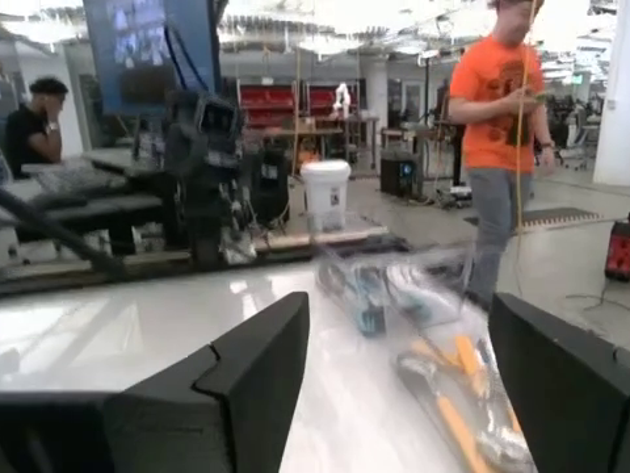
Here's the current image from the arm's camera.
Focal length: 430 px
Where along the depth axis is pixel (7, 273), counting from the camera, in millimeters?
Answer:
roughly 768 mm
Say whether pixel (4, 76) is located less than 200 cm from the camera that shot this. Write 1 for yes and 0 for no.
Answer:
0
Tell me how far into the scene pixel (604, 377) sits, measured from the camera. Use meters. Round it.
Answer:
roughly 0.06 m
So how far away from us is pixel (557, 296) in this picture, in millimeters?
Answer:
roughly 2516 mm
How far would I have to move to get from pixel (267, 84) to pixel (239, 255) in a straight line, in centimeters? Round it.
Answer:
roughly 477 cm
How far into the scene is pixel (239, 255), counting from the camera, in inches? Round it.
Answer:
roughly 31 in
